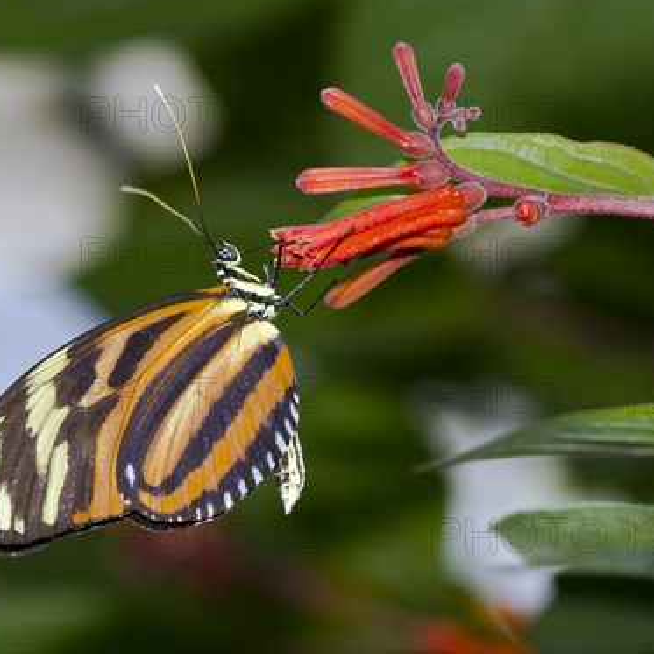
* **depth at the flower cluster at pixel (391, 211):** 8 inches.
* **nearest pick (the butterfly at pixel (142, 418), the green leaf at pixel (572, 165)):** The green leaf.
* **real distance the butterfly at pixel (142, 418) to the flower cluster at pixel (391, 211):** 3 inches.
